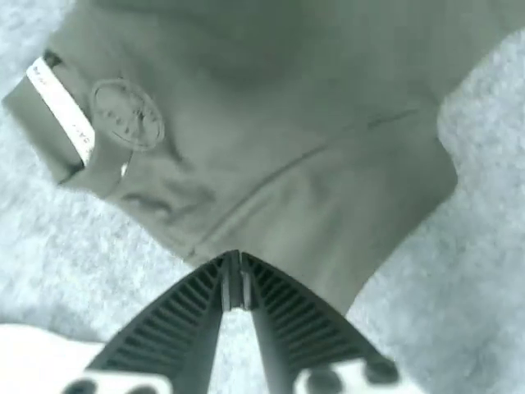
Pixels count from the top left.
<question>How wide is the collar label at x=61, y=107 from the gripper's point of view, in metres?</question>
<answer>~0.012 m</answer>
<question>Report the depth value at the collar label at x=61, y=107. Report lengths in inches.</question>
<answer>~6.9 in</answer>
